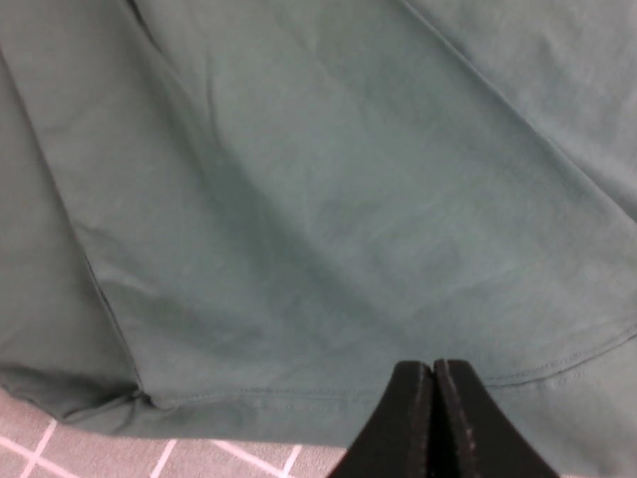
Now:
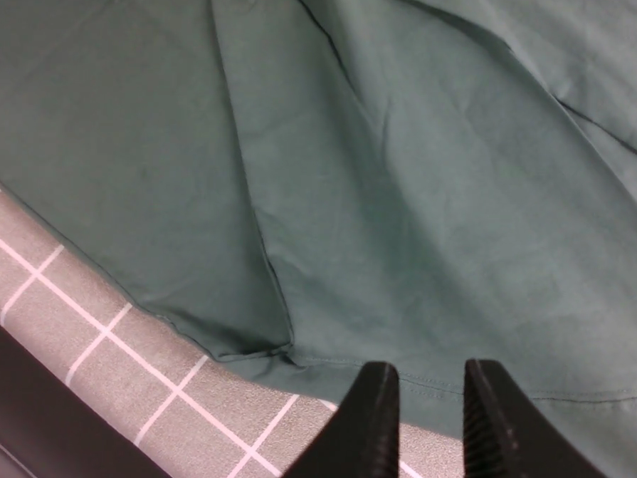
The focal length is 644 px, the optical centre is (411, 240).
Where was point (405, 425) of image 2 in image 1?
[310, 447]
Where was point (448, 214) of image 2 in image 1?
[314, 187]
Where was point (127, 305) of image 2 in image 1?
out of view
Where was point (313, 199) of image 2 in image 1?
[145, 200]
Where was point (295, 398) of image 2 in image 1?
[174, 442]
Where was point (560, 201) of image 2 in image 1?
[448, 147]
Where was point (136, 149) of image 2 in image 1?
out of view
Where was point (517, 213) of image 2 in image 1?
[398, 171]
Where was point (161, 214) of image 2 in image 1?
out of view
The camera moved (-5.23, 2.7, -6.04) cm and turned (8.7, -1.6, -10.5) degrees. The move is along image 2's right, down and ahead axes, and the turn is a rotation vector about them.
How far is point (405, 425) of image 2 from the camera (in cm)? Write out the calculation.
Match in image 1: (310, 447)
Lens distortion: small
With the camera's turn undone = (310, 447) rotated by (-8.7, 1.6, 10.5) degrees = (275, 537)
Parallax in x = 275 - 405 = -130 px
Pixels from centre = 275 - 411 = -136 px
Depth = (focal length * move right - pixels from centre * move ahead) / parallax = (644 * (-5.23) - (-136) * (-6.04)) / (-130) = (-3368.12 - 821.44) / (-130) = -4189.56 / (-130) = 32.2 cm
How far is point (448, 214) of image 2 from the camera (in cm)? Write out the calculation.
Match in image 1: (314, 187)
Lens distortion: small
With the camera's turn undone = (314, 187) rotated by (-8.7, 1.6, 10.5) degrees = (335, 269)
Parallax in x = 335 - 448 = -113 px
Pixels from centre = 335 - 411 = -76 px
Depth = (focal length * move right - pixels from centre * move ahead) / parallax = (644 * (-5.23) - (-76) * (-6.04)) / (-113) = (-3368.12 - 459.04) / (-113) = -3827.16 / (-113) = 33.9 cm
